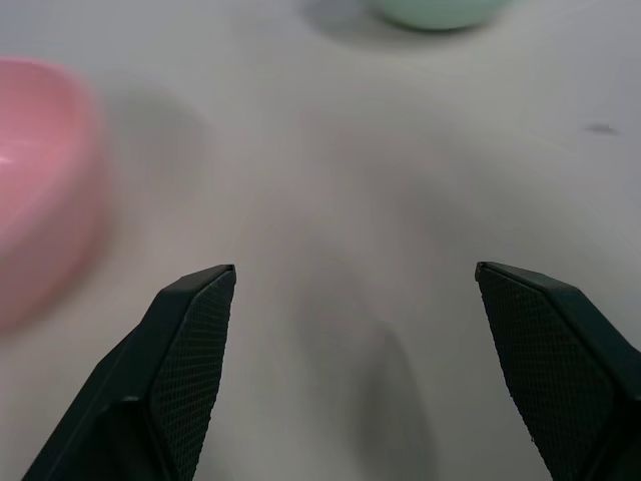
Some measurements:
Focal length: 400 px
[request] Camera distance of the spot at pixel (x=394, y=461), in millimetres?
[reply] 127 millimetres
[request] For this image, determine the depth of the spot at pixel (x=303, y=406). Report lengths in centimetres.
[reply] 13.8 centimetres
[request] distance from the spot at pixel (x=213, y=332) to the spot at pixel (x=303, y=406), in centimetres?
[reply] 6.8 centimetres
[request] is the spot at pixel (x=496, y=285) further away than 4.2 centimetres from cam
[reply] yep
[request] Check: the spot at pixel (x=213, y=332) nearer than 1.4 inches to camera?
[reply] nope
